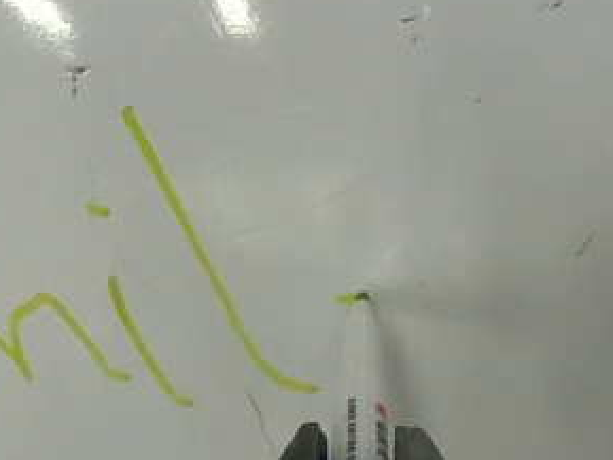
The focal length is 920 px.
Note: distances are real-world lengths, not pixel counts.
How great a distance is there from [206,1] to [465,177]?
0.201 ft

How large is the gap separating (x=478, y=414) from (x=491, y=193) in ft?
0.178

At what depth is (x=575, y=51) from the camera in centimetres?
17.2

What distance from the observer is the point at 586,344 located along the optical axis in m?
0.194

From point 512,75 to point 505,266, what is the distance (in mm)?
40

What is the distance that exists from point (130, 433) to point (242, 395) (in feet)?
0.114

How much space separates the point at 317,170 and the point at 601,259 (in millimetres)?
62

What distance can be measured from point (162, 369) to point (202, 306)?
2.2 cm

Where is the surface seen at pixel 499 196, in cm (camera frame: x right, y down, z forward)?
(3.9, -0.7, 18.6)

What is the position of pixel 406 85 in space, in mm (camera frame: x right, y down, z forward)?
(20, -28, 183)

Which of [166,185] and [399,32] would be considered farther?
[166,185]

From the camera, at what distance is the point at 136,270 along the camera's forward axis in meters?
0.215

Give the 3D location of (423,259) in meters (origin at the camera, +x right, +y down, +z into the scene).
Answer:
(0.025, 0.007, 0.196)

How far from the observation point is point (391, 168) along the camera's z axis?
0.622ft

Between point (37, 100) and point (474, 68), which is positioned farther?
point (37, 100)

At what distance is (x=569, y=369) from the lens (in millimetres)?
197

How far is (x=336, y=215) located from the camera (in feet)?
0.645

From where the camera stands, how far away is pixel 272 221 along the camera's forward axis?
201 millimetres

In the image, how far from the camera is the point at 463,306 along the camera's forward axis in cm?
19.8

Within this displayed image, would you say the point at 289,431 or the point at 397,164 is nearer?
the point at 397,164

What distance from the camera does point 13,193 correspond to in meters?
0.215
